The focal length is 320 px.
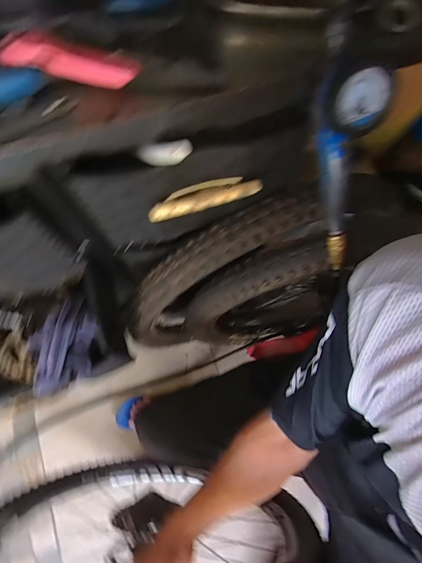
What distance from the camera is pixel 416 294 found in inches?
8.99

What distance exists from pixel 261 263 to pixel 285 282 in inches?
1.90

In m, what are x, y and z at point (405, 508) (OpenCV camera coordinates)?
(0.154, 0.179, 0.256)

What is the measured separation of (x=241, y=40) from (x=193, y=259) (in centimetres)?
28.3

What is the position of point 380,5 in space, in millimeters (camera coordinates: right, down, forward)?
(176, -286, 337)

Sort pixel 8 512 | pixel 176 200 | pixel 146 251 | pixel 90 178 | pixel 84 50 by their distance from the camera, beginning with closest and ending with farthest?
pixel 84 50 → pixel 90 178 → pixel 176 200 → pixel 146 251 → pixel 8 512

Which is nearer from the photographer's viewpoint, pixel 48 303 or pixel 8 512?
pixel 48 303

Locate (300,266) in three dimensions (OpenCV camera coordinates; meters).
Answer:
(0.133, -0.022, 0.485)

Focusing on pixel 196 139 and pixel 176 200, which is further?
pixel 176 200

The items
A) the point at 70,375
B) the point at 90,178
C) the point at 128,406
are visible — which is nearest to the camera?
the point at 90,178

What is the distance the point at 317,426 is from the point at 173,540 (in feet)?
0.941

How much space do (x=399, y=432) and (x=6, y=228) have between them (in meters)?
0.429

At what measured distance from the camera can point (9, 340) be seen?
545mm

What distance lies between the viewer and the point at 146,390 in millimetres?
1027

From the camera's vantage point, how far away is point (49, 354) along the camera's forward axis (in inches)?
19.07

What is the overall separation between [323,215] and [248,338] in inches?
21.61

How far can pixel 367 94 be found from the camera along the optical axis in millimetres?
284

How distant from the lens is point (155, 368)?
1.060 meters

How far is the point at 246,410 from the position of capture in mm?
558

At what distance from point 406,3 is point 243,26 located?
7.28 inches

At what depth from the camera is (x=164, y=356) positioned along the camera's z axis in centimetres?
105.5

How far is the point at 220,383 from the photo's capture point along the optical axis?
1.954 feet

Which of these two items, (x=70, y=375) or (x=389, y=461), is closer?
(x=389, y=461)
